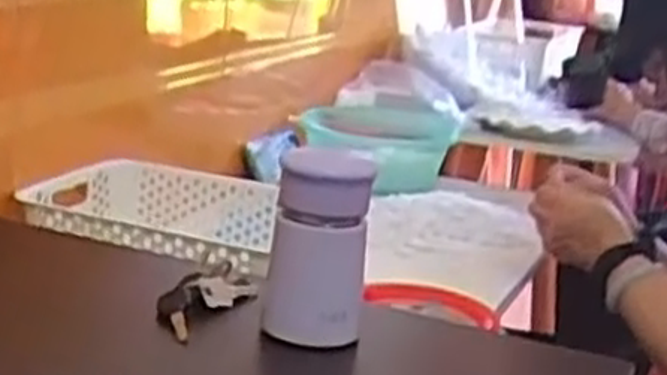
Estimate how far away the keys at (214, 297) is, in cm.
80.6
